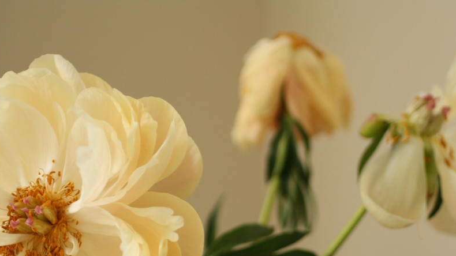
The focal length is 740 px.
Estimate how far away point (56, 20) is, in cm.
48.4
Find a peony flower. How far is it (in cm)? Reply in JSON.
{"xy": [447, 159], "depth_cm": 49.5}
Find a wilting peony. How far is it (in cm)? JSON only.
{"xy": [290, 90], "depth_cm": 62.9}
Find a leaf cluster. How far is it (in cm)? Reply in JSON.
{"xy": [292, 174], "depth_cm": 64.1}
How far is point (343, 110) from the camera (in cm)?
68.2
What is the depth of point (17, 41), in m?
0.472
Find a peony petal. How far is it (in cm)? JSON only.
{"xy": [261, 90], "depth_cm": 62.4}
